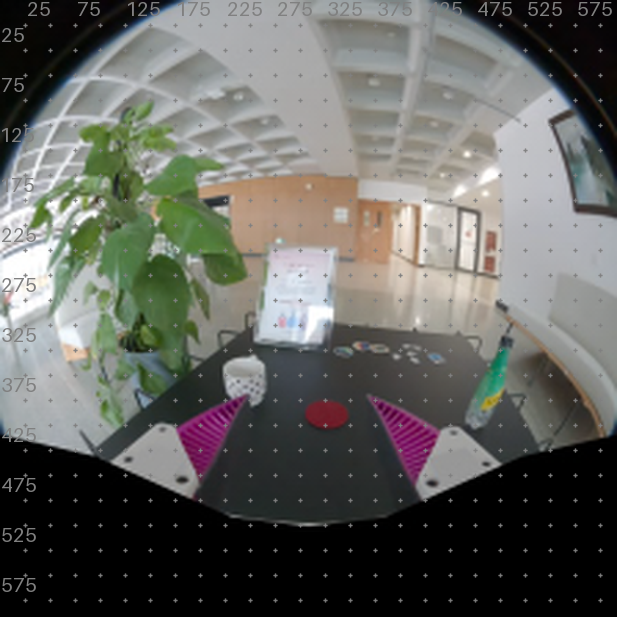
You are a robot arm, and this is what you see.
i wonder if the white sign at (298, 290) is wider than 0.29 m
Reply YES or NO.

NO.

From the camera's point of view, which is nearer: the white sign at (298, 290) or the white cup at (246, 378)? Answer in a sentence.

Weighing the white sign at (298, 290) against the white cup at (246, 378) for camera distance, the nearer is the white cup.

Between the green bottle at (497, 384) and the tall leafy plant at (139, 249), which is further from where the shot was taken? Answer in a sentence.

Of the tall leafy plant at (139, 249) and the green bottle at (497, 384), the more remote from the camera is the tall leafy plant.

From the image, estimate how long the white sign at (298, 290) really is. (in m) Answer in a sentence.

Lengthwise, the white sign at (298, 290) comes in at around 0.313 m.

